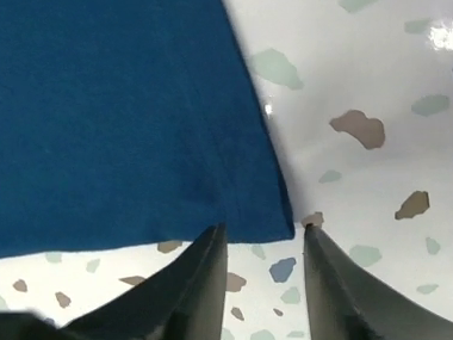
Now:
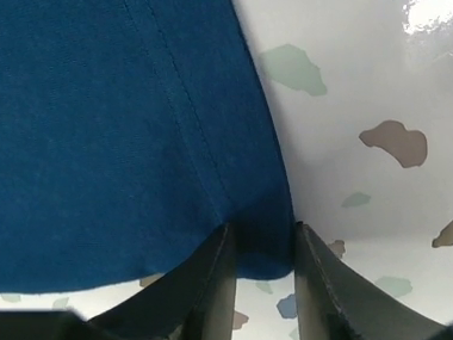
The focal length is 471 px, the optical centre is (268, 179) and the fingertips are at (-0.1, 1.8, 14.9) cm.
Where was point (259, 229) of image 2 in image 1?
[252, 200]
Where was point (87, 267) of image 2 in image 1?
[115, 230]
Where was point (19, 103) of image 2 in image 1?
[68, 94]
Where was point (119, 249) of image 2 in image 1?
[141, 215]
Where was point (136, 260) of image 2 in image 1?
[153, 225]
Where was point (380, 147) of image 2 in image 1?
[347, 132]
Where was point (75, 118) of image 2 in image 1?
[110, 107]
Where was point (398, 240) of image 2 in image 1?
[367, 212]
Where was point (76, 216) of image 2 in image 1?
[109, 186]
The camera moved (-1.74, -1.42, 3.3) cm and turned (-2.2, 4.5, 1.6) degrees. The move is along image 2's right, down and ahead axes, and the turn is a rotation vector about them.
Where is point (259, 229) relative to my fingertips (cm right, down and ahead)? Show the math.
In image 1: (252, 200)
Lens distortion: small
Without the rotation = (252, 200) rotated by (2.2, -4.5, -1.6) degrees = (215, 183)
Shift in y = 183 - 229 = -46 px
Pixels from centre = 183 - 179 = 4 px
Depth = (focal length * move down - pixels from centre * move ahead) / shift = (471 * (-1.42) - 4 * 3.3) / (-46) = (-668.82 - 13.2) / (-46) = -682.02 / (-46) = 14.8 cm
Right of the camera = (x - centre x) * depth / focal length = (259 - 268) * 14.8 / 471 = -0.3 cm
Down from the camera = (y - centre y) * depth / focal length = (229 - 179) * 14.8 / 471 = 1.6 cm
From the fingertips = (right, down, depth) - fingertips = (-0.3, 1.6, 14.8) - (-0.1, 1.8, 14.9) = (-0.2, -0.2, -0.1) cm
Between the fingers? yes
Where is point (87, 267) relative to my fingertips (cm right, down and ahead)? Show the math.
In image 1: (115, 230)
Lens distortion: small
Without the rotation = (115, 230) rotated by (2.2, -4.5, -1.6) degrees = (75, 218)
Shift in y = 218 - 267 = -49 px
Pixels from centre = 218 - 179 = 39 px
Depth = (focal length * move down - pixels from centre * move ahead) / shift = (471 * (-1.42) - 39 * 3.3) / (-49) = (-668.82 - 128.7) / (-49) = -797.52 / (-49) = 16.3 cm
Right of the camera = (x - centre x) * depth / focal length = (87 - 268) * 16.3 / 471 = -6.3 cm
Down from the camera = (y - centre y) * depth / focal length = (267 - 179) * 16.3 / 471 = 3.0 cm
From the fingertips = (right, down, depth) - fingertips = (-6.3, 3.0, 16.3) - (-0.1, 1.8, 14.9) = (-6.2, 1.2, 1.4) cm
Between the fingers? no
